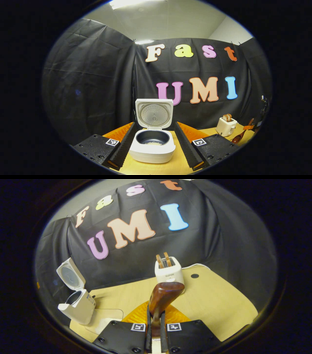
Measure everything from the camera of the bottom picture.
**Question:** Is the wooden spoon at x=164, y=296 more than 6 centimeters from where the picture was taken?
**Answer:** Yes.

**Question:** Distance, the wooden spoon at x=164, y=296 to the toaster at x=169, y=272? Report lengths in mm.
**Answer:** 296 millimeters.

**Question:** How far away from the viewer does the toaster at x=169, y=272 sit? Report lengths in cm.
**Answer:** 36.7 centimeters.

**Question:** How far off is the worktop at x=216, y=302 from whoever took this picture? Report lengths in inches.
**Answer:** 10.5 inches.

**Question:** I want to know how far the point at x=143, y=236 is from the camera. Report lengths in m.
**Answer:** 0.670 meters.

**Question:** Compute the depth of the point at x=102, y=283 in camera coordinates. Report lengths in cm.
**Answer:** 83.5 centimeters.

